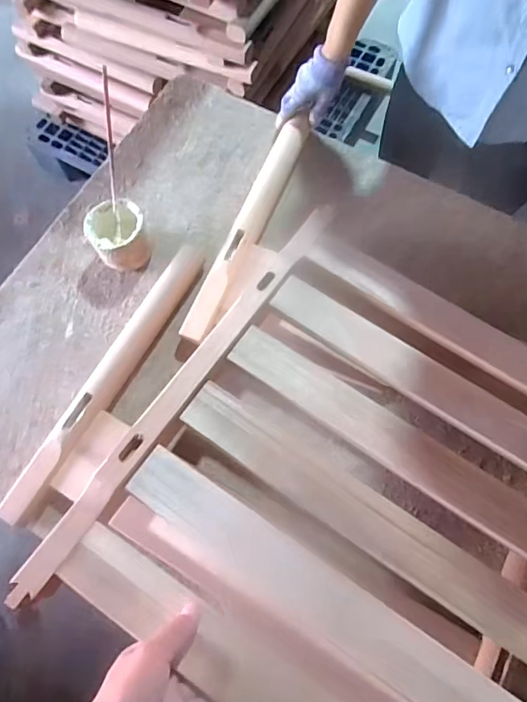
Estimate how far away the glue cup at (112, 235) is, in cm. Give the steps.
Endpoints: (118, 198), (118, 271)
True size ≈ 11.4 cm
Apparent size = 271 - 198 = 73 px
Focal length ≈ 460 px
Distance from the camera = focal length × true size / apparent size = 460 × 11.4 / 73 = 71.8 cm
